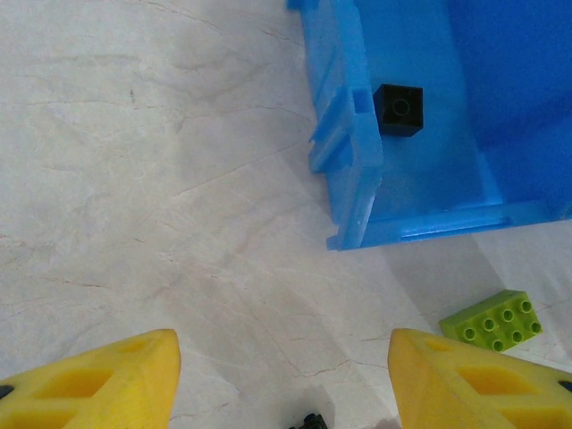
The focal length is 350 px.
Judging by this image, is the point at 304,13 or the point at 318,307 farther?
the point at 304,13

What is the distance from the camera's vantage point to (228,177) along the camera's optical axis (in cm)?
26.2

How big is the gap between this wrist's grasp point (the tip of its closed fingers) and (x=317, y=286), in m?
0.168

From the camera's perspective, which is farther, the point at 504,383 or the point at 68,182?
the point at 68,182

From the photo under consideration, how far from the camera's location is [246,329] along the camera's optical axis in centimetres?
24.9

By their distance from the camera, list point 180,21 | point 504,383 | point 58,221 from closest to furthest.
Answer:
point 504,383 → point 58,221 → point 180,21

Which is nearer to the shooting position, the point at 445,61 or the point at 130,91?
the point at 130,91

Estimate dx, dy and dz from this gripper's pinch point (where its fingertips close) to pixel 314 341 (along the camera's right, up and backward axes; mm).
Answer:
(23, -56, -160)

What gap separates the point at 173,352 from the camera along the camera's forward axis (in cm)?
9.0

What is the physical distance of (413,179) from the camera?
0.898 ft

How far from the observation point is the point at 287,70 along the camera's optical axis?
0.278 m

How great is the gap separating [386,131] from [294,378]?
7.63 inches

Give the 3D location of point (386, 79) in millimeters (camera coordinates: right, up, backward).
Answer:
(86, 110, -283)

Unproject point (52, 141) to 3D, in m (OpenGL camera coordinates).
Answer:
(-0.165, 0.054, -0.251)

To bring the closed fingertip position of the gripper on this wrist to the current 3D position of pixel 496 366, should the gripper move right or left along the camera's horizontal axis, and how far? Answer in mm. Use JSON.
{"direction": "right", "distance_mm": 42}

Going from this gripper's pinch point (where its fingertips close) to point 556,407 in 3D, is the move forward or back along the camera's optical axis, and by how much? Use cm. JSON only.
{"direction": "back", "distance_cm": 3.7}

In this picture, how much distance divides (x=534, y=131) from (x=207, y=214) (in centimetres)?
23.3

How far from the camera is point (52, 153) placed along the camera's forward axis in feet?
0.820

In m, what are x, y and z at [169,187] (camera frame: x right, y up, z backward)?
(-0.081, 0.021, -0.256)

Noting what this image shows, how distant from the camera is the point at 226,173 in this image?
0.859 feet

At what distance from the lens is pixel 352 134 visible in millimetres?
163

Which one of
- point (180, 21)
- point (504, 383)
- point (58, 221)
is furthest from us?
point (180, 21)

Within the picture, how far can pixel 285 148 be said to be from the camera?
26.9 cm

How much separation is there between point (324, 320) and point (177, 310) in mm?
106

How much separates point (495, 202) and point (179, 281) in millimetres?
249

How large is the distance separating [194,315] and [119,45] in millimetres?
211

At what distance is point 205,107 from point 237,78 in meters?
0.035
